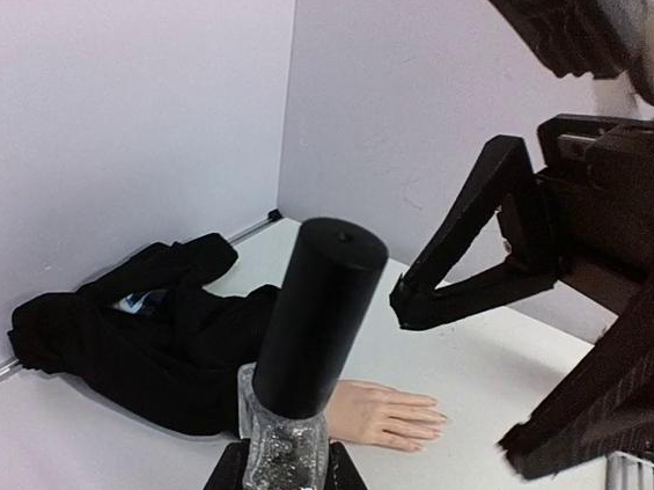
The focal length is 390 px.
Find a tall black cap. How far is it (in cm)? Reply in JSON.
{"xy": [338, 260], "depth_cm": 5.8}
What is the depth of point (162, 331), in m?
0.48
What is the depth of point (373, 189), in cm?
75.5
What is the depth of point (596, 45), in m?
0.07
